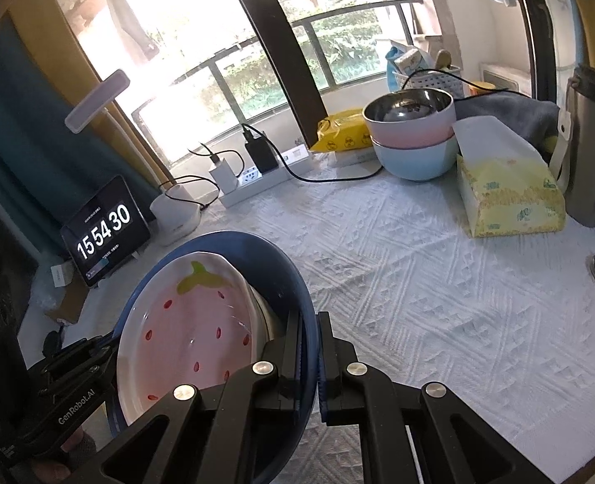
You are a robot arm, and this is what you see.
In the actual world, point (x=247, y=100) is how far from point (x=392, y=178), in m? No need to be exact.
1.81 m
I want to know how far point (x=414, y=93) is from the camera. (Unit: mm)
278 mm
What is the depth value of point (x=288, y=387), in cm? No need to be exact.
7 cm
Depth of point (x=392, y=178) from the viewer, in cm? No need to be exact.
34 cm
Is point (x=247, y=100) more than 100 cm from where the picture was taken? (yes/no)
Yes
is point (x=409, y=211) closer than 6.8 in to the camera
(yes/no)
No
